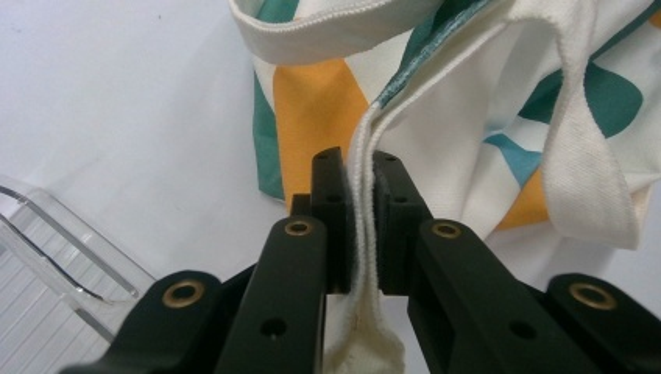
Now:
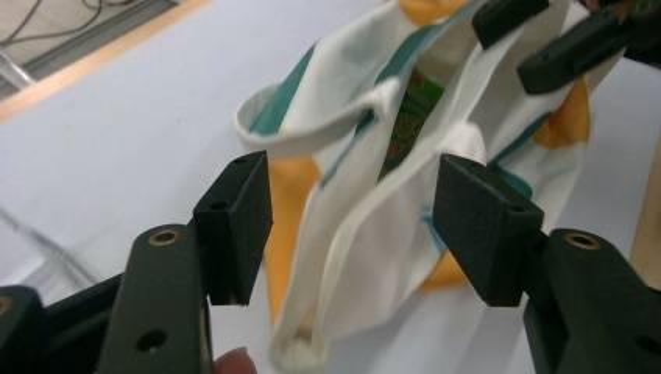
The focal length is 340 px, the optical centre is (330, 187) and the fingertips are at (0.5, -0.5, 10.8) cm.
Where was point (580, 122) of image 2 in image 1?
out of view
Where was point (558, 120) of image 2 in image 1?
out of view
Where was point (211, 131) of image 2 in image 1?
[202, 31]
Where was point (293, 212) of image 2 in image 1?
[318, 142]
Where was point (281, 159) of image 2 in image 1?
[300, 64]
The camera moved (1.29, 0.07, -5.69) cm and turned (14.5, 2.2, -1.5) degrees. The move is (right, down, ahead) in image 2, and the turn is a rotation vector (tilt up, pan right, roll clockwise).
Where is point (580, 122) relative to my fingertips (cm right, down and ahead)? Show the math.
Match in image 1: out of view, so can't triangulate
Depth ≈ 25.9 cm
Right of the camera ≈ 19.3 cm
Down from the camera ≈ -5.0 cm
Offset = (right, down, depth) - fingertips = (19.3, -5.0, 25.9) - (0.5, -0.5, 10.8) = (18.8, -4.5, 15.1) cm
If I closed now, would that point be between the fingertips? no
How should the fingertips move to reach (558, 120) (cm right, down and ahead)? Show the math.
Match in image 1: out of view, so can't triangulate
Depth ≈ 26.7 cm
Right of the camera ≈ 18.2 cm
Down from the camera ≈ -5.3 cm
Offset = (right, down, depth) - fingertips = (18.2, -5.3, 26.7) - (0.5, -0.5, 10.8) = (17.7, -4.8, 15.9) cm
If I closed now, would that point be between the fingertips? no
